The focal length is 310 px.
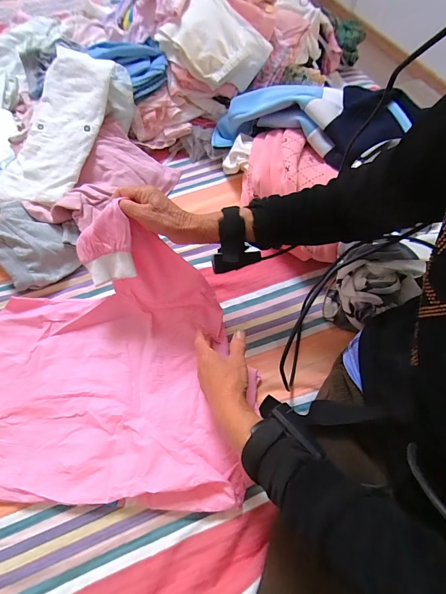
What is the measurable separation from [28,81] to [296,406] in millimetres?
942

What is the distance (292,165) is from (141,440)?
47.6 centimetres

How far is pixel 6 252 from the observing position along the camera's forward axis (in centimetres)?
52.1

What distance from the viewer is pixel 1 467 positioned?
0.418 meters

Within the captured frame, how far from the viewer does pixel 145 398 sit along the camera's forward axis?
0.469 m

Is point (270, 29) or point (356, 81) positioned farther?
point (356, 81)

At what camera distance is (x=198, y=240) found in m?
0.430

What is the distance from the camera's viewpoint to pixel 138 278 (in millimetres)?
485

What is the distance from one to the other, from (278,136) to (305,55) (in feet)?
0.971

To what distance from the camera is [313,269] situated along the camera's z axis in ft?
1.902

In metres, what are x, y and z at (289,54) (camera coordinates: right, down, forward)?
(0.146, -0.534, 0.647)

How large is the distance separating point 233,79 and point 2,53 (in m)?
0.662

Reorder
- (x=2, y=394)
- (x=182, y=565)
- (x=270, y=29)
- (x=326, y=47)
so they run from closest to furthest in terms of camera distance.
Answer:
(x=182, y=565)
(x=2, y=394)
(x=270, y=29)
(x=326, y=47)

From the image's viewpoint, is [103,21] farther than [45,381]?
Yes

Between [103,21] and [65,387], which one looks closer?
[65,387]

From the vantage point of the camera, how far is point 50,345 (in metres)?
0.496

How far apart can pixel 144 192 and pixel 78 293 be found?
0.251m

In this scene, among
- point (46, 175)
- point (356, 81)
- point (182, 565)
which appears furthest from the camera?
point (356, 81)

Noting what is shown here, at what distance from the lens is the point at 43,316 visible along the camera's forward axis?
20.01 inches

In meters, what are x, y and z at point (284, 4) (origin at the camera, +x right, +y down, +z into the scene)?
(0.142, -0.680, 0.673)

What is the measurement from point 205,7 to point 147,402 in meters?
0.771

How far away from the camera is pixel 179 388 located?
0.481 m

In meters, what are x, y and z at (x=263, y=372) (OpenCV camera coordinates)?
(0.063, 0.119, 0.499)
